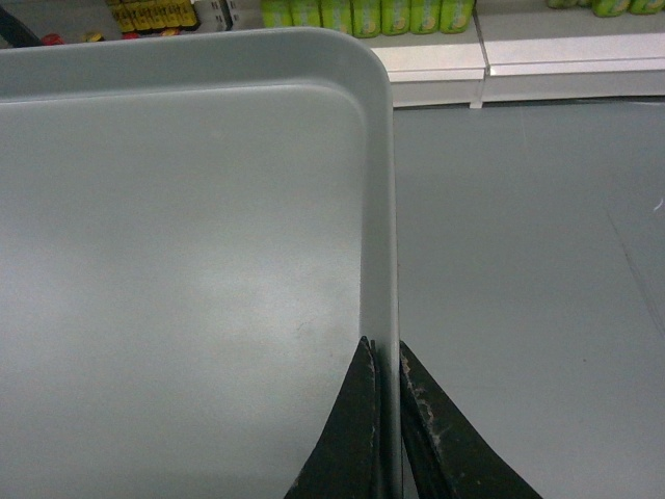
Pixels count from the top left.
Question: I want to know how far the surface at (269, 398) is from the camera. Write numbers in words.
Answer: Four inches.

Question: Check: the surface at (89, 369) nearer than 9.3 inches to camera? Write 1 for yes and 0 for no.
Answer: 1

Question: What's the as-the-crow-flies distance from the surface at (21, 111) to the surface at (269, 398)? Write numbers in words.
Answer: Six inches.

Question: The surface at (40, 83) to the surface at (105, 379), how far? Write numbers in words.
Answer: Five inches.

